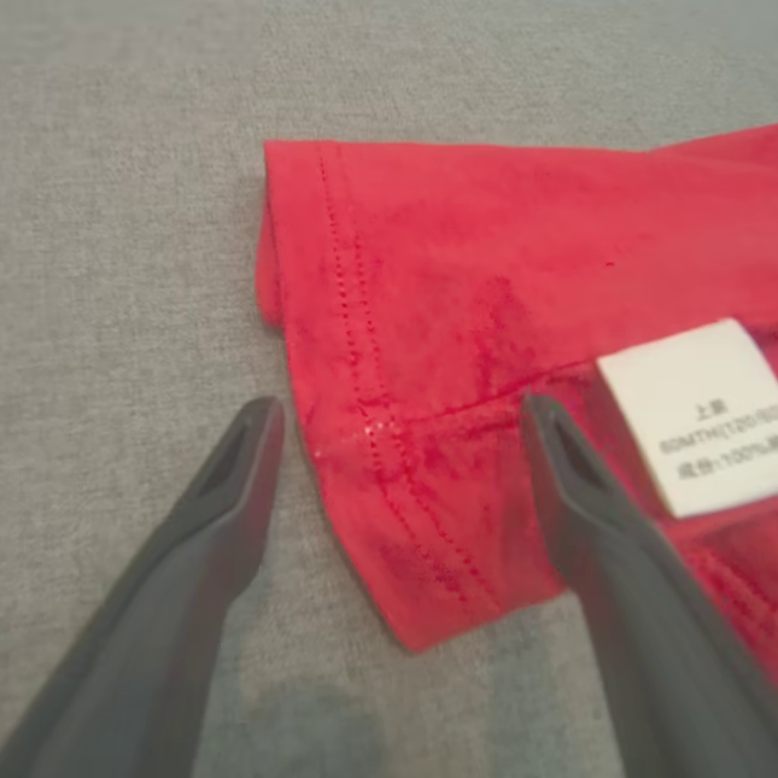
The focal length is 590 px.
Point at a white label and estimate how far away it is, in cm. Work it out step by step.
Pixel: (700, 396)
Edges: (672, 337), (751, 501)
Size in pixels = sqrt((751 - 672)^2 + (501 - 337)^2) = 182 px
True size ≈ 3.1 cm
Depth = focal length * true size / size in pixels = 590 * 3.1 / 182 = 10.0 cm
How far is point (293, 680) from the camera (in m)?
0.104
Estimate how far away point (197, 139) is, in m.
0.161
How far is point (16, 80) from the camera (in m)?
0.160
